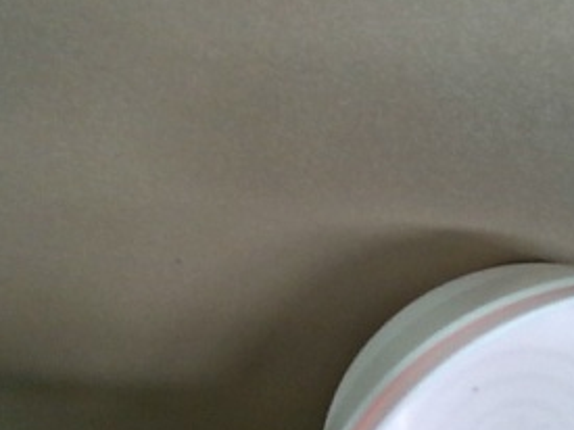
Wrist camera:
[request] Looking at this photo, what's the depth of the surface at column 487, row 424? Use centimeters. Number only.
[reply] 18.6
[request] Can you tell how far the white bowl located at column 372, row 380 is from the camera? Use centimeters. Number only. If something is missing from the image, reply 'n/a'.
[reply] 16.4
